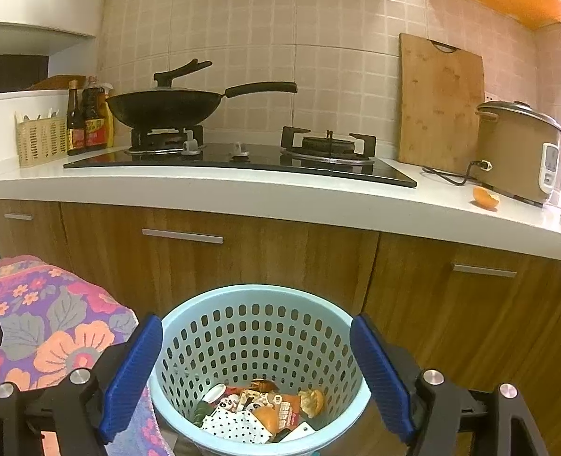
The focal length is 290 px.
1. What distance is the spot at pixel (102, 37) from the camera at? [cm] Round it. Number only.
84
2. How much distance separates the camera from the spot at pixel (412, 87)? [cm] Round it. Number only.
77
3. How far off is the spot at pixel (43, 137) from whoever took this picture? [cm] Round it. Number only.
64
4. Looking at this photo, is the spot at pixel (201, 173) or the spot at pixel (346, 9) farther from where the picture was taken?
spot at pixel (346, 9)
